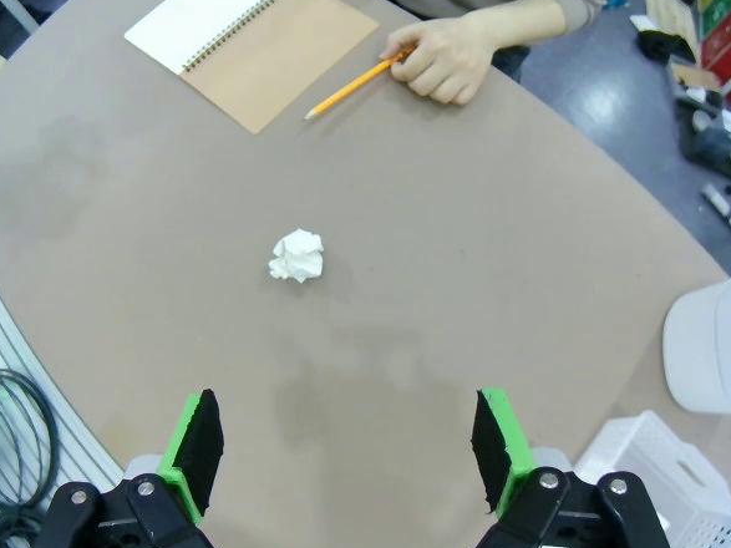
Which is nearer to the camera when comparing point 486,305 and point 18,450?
point 486,305

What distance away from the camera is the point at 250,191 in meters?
0.447

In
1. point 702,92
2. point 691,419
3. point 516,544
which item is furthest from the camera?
point 702,92

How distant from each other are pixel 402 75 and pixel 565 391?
1.174 feet

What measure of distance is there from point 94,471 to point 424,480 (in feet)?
1.513

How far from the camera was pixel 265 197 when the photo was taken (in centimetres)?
44.5

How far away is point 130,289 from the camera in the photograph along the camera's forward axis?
425 millimetres

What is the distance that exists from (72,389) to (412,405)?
1.159 ft

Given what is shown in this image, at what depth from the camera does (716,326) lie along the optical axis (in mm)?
315

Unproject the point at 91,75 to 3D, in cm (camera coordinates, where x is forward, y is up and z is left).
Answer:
(49.1, 26.9, 36.7)

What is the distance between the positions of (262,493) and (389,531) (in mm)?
123

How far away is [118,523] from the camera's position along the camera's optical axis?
0.079 metres

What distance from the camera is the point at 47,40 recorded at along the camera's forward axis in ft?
1.691

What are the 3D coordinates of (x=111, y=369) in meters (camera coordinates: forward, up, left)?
(0.407, -0.097, 0.259)

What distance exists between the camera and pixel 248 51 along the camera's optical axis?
0.487m

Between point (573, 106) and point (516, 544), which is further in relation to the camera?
point (573, 106)

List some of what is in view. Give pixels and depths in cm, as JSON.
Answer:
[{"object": "bench", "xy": [553, 288], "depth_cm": 42.2}]

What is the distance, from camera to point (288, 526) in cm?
37.3
